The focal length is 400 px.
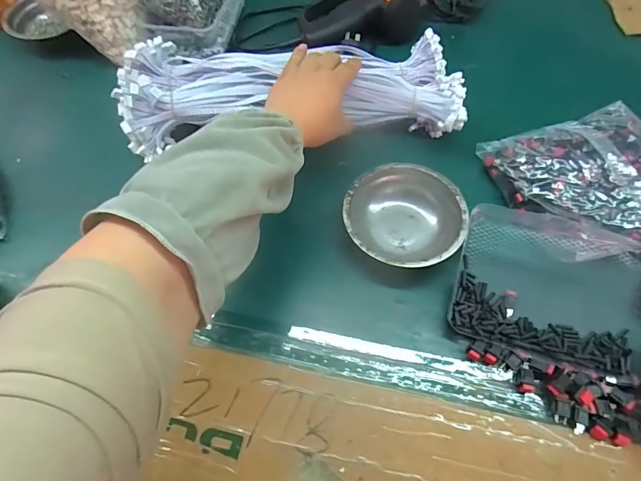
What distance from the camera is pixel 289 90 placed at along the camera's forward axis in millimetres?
428

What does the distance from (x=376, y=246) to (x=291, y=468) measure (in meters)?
0.23

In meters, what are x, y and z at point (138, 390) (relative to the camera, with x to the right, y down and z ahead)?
(-0.092, 0.076, 0.202)

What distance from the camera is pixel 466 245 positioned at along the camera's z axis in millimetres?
408

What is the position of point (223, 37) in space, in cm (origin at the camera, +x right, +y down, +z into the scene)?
(-14.1, -29.5, 58.0)

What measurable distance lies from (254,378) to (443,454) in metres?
0.18

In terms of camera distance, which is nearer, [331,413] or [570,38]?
[331,413]

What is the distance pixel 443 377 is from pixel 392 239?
0.502 feet

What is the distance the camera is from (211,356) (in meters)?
0.39

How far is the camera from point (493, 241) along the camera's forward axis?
41.2 centimetres

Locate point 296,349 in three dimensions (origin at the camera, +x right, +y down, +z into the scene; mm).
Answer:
(-24, 107, 392)

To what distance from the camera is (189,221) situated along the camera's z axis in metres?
0.25

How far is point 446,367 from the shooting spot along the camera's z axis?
1.256ft

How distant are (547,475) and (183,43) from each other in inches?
25.67

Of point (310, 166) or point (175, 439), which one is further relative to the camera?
point (310, 166)

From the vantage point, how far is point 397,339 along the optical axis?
39.9 centimetres

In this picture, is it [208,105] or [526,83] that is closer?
[208,105]

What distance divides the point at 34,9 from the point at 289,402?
709 mm

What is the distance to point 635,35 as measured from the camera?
1.956ft

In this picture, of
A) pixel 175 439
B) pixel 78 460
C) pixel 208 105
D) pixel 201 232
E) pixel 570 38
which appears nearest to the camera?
pixel 78 460

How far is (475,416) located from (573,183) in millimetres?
266

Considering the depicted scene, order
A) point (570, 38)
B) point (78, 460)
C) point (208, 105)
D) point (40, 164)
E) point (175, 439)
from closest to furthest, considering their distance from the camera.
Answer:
point (78, 460) → point (175, 439) → point (208, 105) → point (40, 164) → point (570, 38)

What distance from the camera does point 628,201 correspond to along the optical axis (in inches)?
16.35
